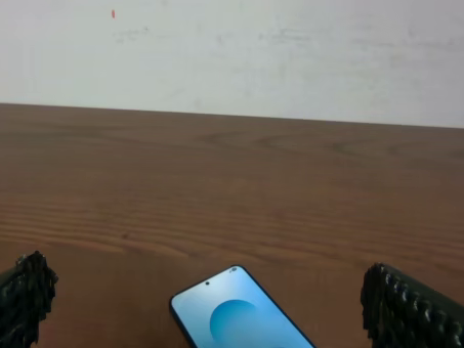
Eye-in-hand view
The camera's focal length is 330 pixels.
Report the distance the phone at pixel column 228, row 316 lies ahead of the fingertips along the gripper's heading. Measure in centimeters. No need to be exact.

11 cm

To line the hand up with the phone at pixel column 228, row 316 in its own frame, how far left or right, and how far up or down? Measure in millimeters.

right by 18 mm; down by 149 mm

